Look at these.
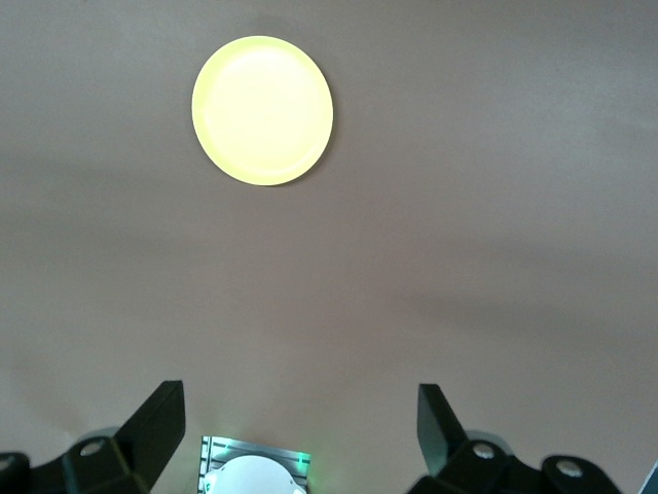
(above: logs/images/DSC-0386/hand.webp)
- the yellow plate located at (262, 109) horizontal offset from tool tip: left by 77mm
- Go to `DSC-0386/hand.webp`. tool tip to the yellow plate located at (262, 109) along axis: 389mm
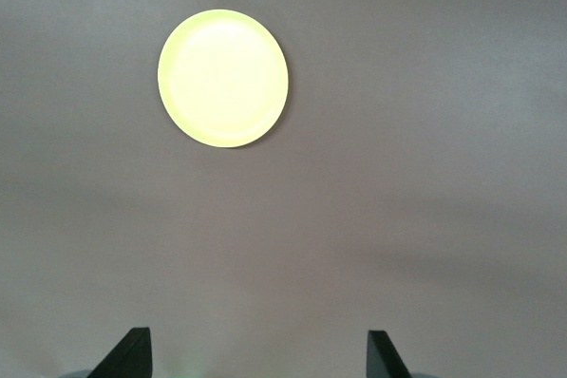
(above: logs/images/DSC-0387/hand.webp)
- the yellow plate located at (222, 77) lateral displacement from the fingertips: left by 78mm
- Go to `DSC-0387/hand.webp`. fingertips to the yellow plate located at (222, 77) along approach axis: 389mm
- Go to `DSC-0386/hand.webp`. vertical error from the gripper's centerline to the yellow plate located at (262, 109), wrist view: up by 200mm
